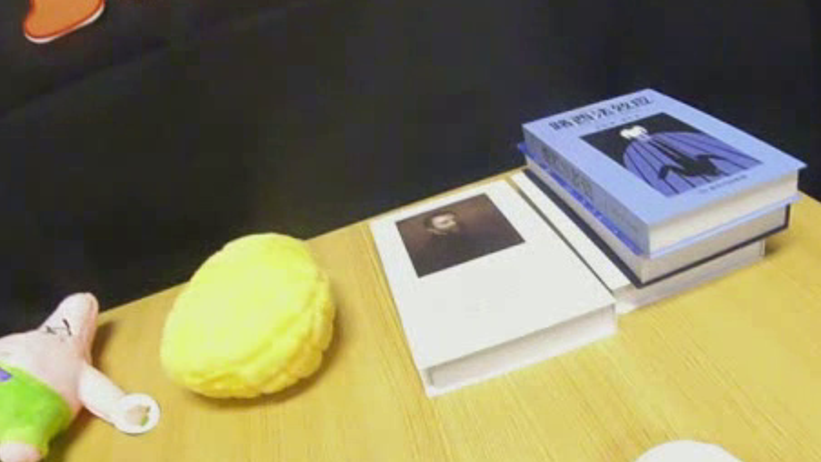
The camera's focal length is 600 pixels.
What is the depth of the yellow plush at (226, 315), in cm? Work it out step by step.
Actual size: about 13.1 cm
Edge pixels: (169, 315), (333, 315)
Size in pixels = 333 - 169 = 164 px
Depth = focal length * actual size / size in pixels = 600 * 13.1 / 164 = 47.9 cm
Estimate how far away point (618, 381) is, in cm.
39.2
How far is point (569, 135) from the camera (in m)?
0.542
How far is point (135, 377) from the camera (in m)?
0.593
